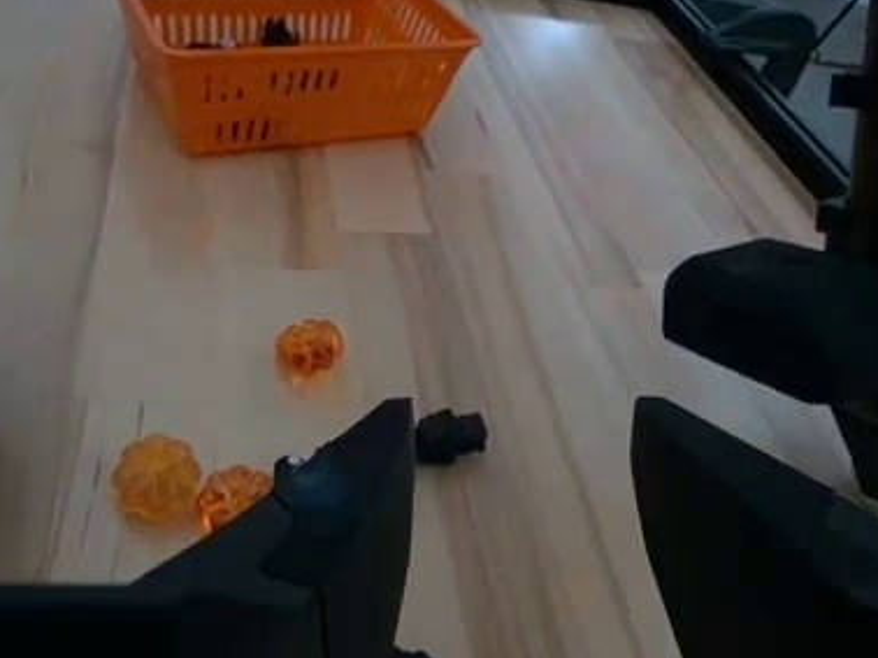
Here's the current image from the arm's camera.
> Suppose the orange ball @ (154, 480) gets bumped leftward in the photo. Does that move it toward the centre?
No.
> If the camera had to dodge the orange ball, which way should it dodge, left or right?
Right.
